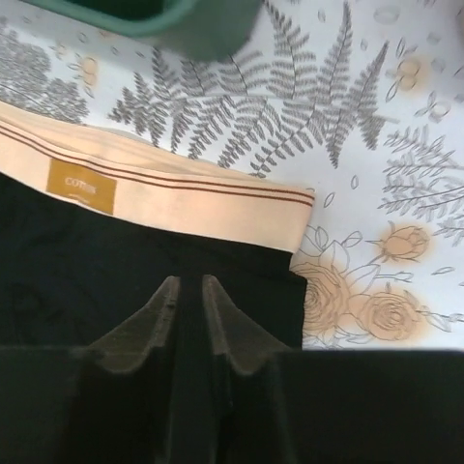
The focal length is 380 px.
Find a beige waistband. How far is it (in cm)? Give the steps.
Pixel: (113, 174)
Endpoints: (90, 209), (112, 133)
Span in pixels = √((112 - 90)² + (209 - 133)²) = 79 px
Real span ≈ 5.1 cm
Depth = focal length · real span / span in pixels = 380 · 5.1 / 79 = 24.5 cm
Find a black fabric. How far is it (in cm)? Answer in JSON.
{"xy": [8, 265], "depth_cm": 28.6}
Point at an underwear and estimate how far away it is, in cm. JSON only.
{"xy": [46, 226], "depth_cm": 26.6}
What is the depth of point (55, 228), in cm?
26.3
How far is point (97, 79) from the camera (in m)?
0.240
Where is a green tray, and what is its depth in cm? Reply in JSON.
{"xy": [204, 29], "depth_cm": 15.1}
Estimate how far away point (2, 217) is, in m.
0.283
